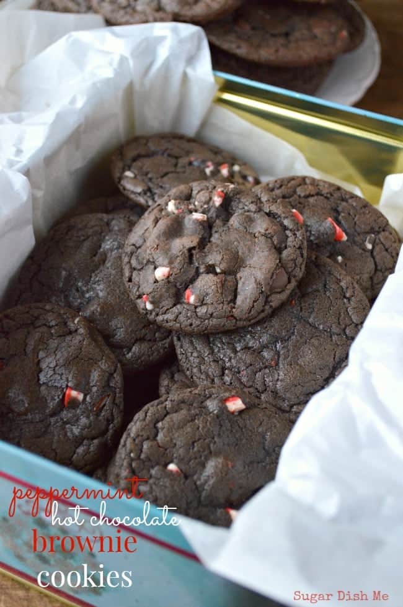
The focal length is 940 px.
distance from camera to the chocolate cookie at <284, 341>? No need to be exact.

That's 358 millimetres.

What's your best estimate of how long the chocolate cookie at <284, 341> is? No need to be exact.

Estimated 72 millimetres.

